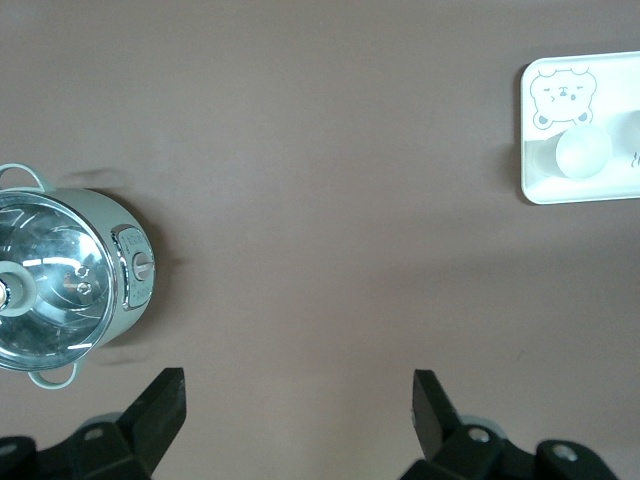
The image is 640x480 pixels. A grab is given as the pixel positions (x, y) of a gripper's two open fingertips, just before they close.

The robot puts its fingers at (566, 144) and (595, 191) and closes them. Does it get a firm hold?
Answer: No

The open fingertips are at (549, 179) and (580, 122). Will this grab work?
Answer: Yes

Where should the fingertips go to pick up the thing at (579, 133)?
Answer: [[568, 122], [573, 185]]

